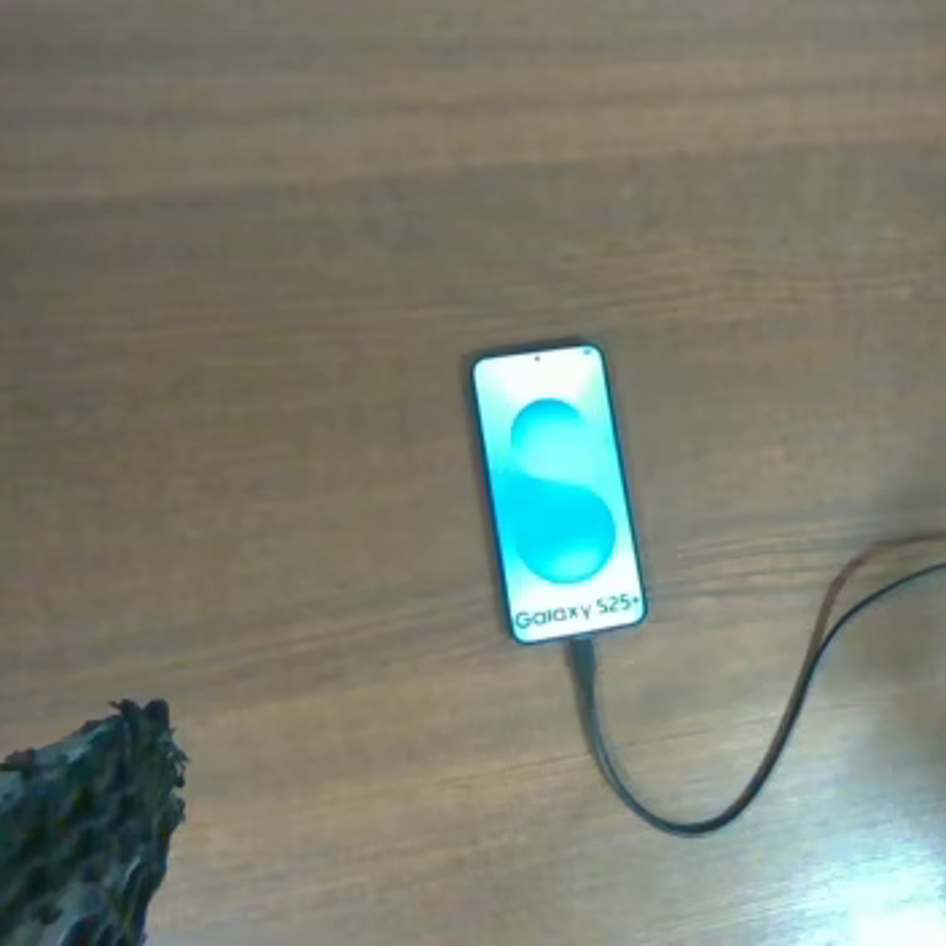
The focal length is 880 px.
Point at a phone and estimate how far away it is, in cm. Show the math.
Position in the image: (541, 385)
Edges: (532, 350), (580, 634)
Size in pixels = sqrt((580 - 532)^2 + (634 - 350)^2) = 288 px
Physical size: about 15.8 cm
Distance = focal length * physical size / size in pixels = 880 * 15.8 / 288 = 48.3 cm
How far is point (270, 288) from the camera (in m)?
0.48
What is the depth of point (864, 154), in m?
0.55
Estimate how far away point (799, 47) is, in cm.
55.4
